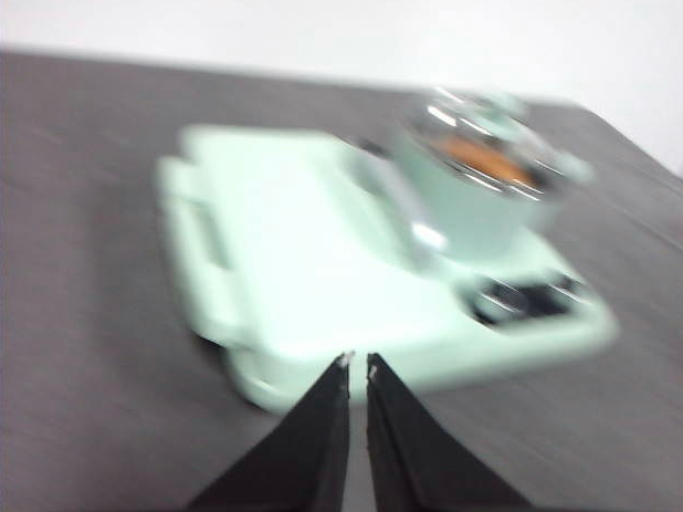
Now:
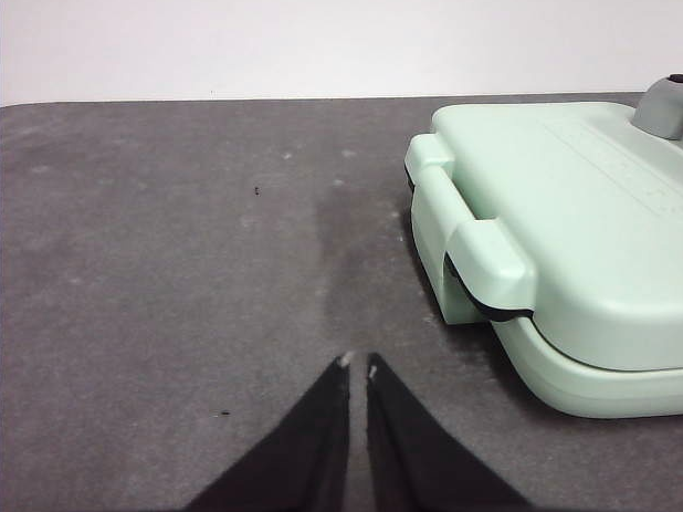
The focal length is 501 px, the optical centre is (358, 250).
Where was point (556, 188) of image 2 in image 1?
[274, 244]
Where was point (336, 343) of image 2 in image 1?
[95, 356]
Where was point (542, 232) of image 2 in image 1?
[252, 289]
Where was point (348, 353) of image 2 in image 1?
[105, 365]
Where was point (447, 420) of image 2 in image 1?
[180, 416]
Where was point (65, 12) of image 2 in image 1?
out of view
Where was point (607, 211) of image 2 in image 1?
[302, 269]
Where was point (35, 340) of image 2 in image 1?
out of view
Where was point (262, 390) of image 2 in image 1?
[24, 405]
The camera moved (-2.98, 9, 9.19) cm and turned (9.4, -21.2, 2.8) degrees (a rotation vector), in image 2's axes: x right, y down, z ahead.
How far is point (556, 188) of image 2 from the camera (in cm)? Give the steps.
Match in image 1: (274, 244)
Lens distortion: small
Without the rotation = (274, 244) rotated by (-9.4, 21.2, -2.8) degrees = (464, 328)
Disparity in y = 328 - 188 = 140 px
Pixels from centre = 328 - 250 = 78 px
Depth = (focal length × move down - pixels from centre × move ahead) / disparity = (501 × 9 - 78 × 9.19) / 140 = (4509 - 716.82) / 140 = 3792.18 / 140 = 27.1 cm
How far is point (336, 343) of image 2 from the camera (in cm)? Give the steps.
Match in image 1: (95, 356)
Lens distortion: small
Without the rotation = (95, 356) rotated by (-9.4, 21.2, -2.8) degrees = (301, 437)
Disparity in y = 437 - 343 = 94 px
Pixels from centre = 437 - 250 = 187 px
Depth = (focal length × move down - pixels from centre × move ahead) / disparity = (501 × 9 - 187 × 9.19) / 94 = (4509 - 1718.53) / 94 = 2790.47 / 94 = 29.7 cm
